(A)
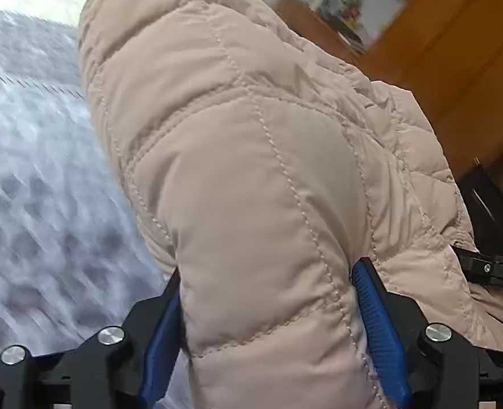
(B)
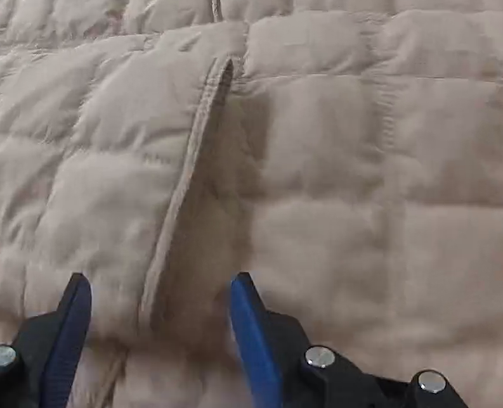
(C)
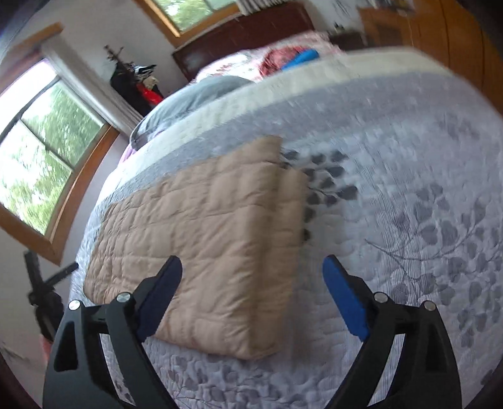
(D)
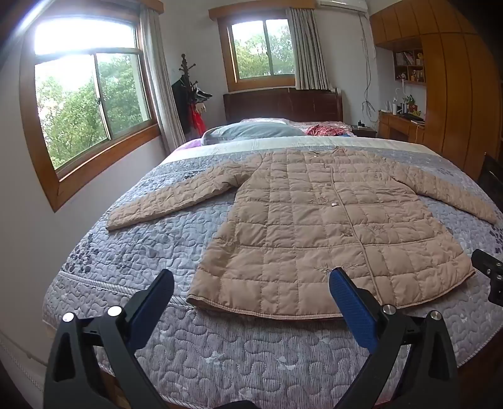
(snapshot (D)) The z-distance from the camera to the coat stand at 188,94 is 202.2 cm.
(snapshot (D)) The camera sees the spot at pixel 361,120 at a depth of 246.4 cm.
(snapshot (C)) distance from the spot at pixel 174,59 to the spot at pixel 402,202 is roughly 292.0 cm
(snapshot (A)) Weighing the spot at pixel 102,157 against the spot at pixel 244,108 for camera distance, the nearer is the spot at pixel 244,108.
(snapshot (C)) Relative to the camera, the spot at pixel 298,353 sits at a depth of 14.3 cm.
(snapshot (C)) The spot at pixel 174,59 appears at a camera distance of 194.9 cm.
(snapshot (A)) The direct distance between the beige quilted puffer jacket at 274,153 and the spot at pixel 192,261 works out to 3.8 cm.
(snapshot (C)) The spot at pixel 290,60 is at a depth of 108.2 cm.
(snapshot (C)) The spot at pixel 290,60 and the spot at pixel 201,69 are 155.3 cm apart.
